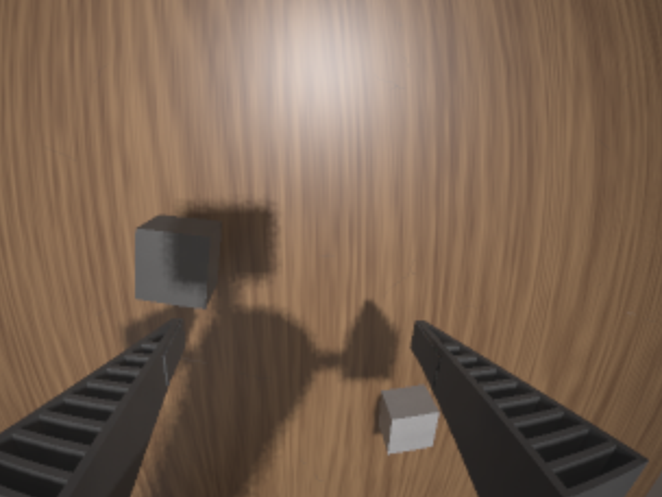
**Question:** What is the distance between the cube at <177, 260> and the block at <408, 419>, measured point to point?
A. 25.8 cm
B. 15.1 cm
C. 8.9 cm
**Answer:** B. 15.1 cm

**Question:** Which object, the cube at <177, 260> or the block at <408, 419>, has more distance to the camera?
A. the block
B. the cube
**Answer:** A. the block

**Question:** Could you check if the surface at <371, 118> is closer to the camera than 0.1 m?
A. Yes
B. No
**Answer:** B. No

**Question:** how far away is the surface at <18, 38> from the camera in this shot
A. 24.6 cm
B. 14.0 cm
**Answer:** B. 14.0 cm

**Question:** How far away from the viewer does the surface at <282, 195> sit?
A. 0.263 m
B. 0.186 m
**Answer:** B. 0.186 m

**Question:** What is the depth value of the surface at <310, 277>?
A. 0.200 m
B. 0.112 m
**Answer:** A. 0.200 m

